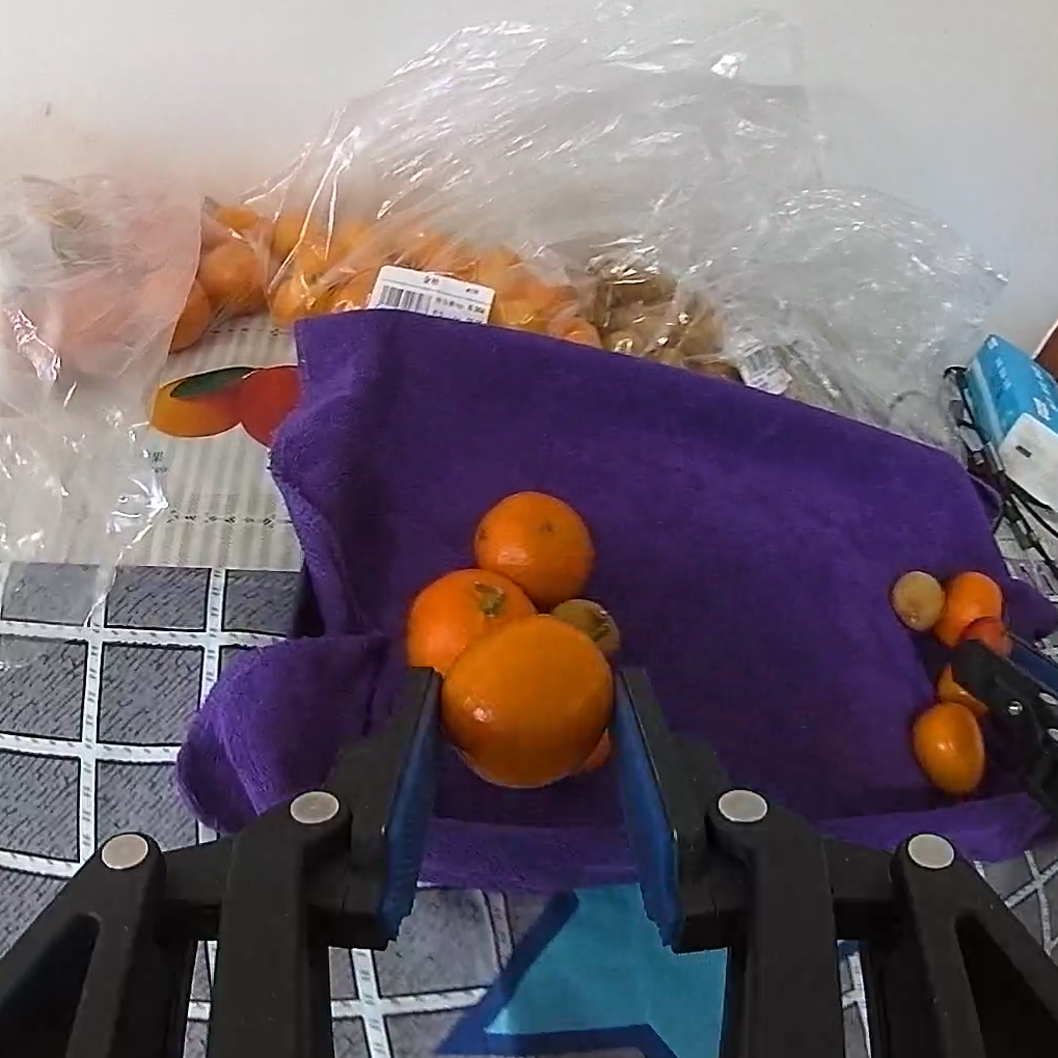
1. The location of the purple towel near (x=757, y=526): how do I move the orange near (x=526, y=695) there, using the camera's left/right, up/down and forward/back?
right: 0.106 meters; up: 0.027 meters; forward: 0.175 meters
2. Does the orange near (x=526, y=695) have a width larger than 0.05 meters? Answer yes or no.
no
